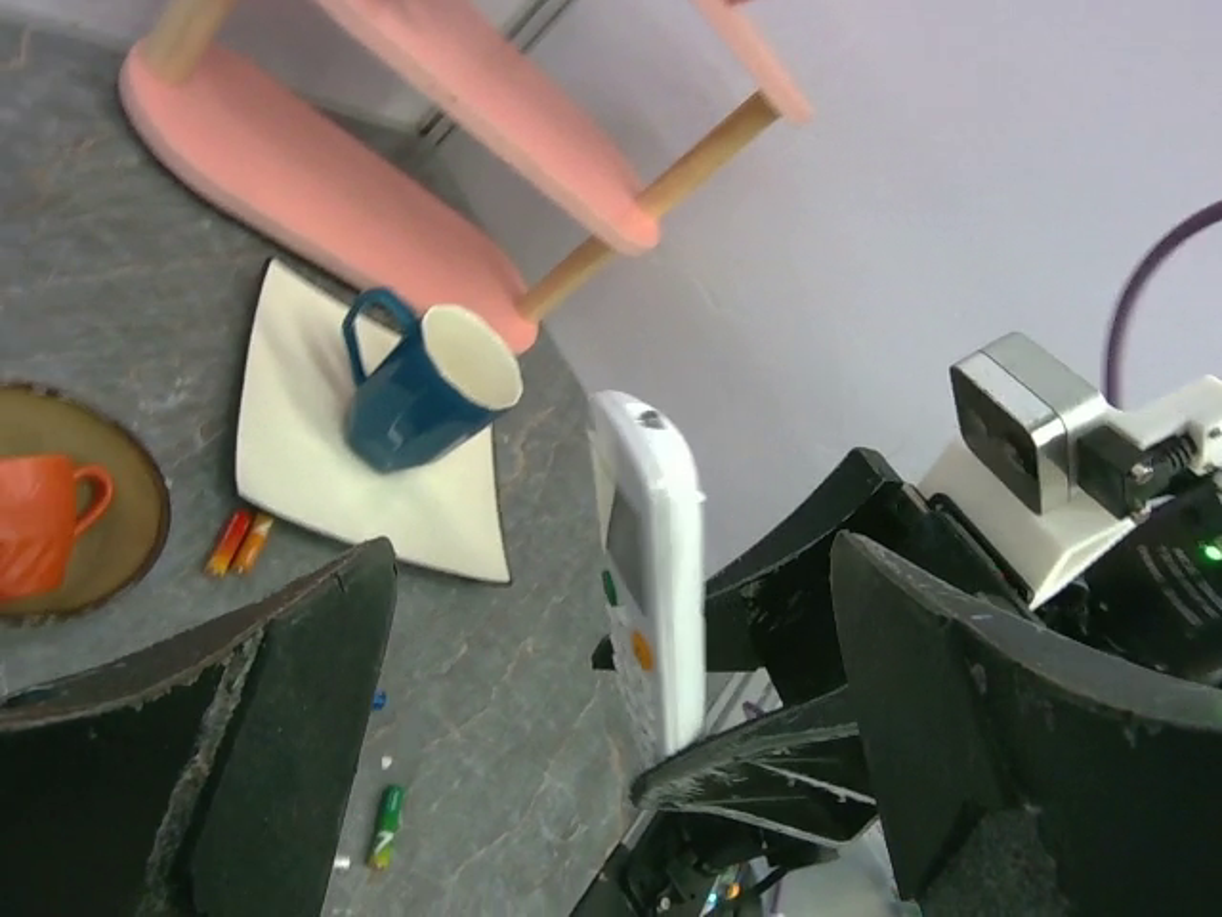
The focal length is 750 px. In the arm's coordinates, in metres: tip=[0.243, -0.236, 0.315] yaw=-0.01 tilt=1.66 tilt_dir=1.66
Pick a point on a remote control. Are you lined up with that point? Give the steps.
Remote control: pixel (646, 486)
Spot straight below the gripper: below the image
Offset right in the image ~ 0.010 m
Offset up in the image ~ 0.027 m
Image right, in the arm's axes = (cos(yaw), sin(yaw)) = (cos(-0.01), sin(-0.01)) = (1.000, -0.010)
Image up, in the arm's axes = (-sin(yaw), cos(yaw)) = (0.010, 1.000)
Move = offset right * image right + offset up * image up = 0.010 * (1.000, -0.010) + 0.027 * (0.010, 1.000) = (0.010, 0.027) m
Target = tip + move = (0.243, -0.236) + (0.010, 0.027) = (0.253, -0.209) m
Distance to move = sqrt(0.010**2 + 0.027**2) = 0.029 m
Lined up (within 0.02 m)? 0.029 >= 0.02, so no
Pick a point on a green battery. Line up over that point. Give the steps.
Green battery: pixel (392, 797)
Spot straight below the gripper: below the image
Offset right in the image ~ 0.131 m
Offset up in the image ~ 0.087 m
Image right, in the arm's axes = (cos(yaw), sin(yaw)) = (cos(-0.01), sin(-0.01)) = (1.000, -0.010)
Image up, in the arm's axes = (-sin(yaw), cos(yaw)) = (0.010, 1.000)
Move = offset right * image right + offset up * image up = 0.131 * (1.000, -0.010) + 0.087 * (0.010, 1.000) = (0.132, 0.086) m
Target = tip + move = (0.243, -0.236) + (0.132, 0.086) = (0.375, -0.150) m
Distance to move = sqrt(0.132**2 + 0.086**2) = 0.158 m
Lined up already (within 0.02 m)? 0.158 >= 0.02, so no
